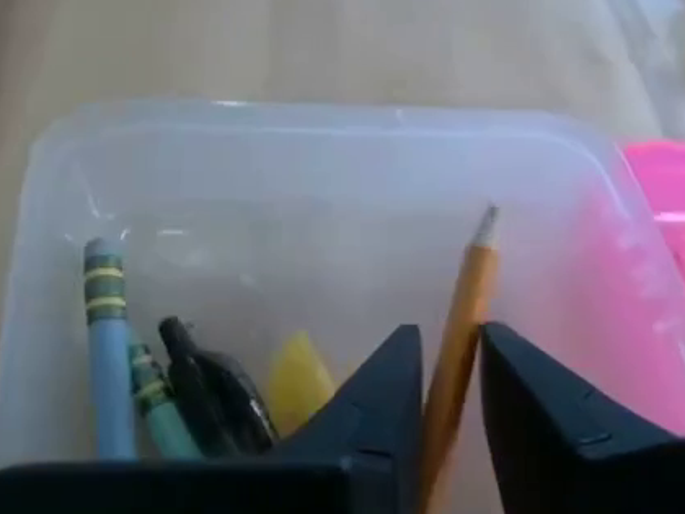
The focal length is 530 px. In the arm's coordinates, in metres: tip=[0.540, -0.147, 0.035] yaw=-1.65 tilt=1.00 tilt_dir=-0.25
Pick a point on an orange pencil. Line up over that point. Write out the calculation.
Orange pencil: at (472, 288)
Going straight down, the gripper lands at: (407, 395)
Gap right in the picture ≈ 0.002 m
Gap up in the picture ≈ 0.008 m
Picture right, in the arm's axes = (cos(yaw), sin(yaw)) = (cos(-1.65), sin(-1.65)) = (-0.079, -0.997)
Picture up, in the arm's axes = (-sin(yaw), cos(yaw)) = (0.997, -0.079)
Move = gap right × picture right + gap up × picture up = 0.002 × (-0.079, -0.997) + 0.008 × (0.997, -0.079) = (0.008, -0.003) m
New position = tip + move = (0.540, -0.147) + (0.008, -0.003) = (0.548, -0.150) m
Distance to move = √(0.008² + (-0.003)²) = 0.009 m
Lined up to begin with (within 0.02 m)? 0.009 < 0.02, so yes
